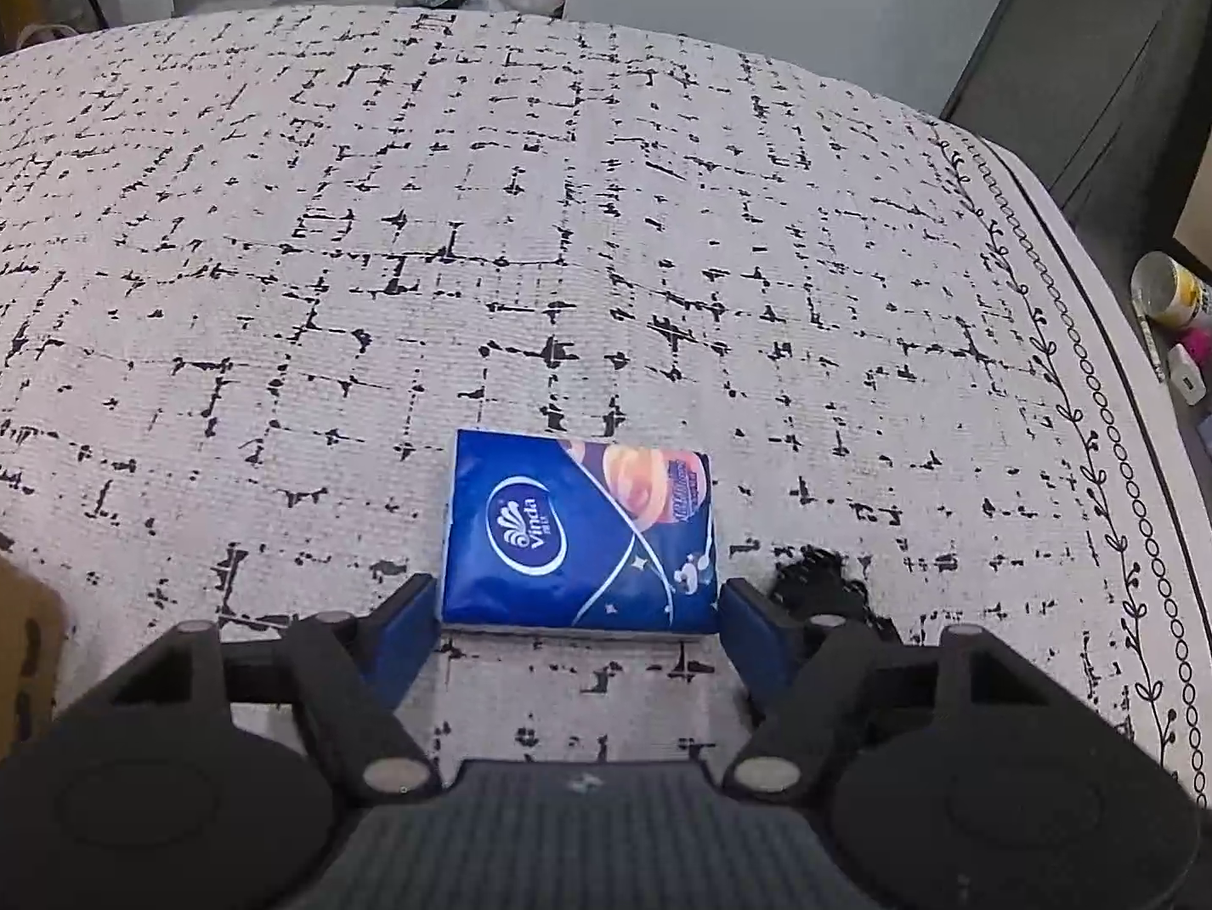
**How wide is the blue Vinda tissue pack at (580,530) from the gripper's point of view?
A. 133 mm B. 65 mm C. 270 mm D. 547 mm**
B

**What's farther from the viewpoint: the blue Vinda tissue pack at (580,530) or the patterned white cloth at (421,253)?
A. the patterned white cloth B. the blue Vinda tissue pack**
A

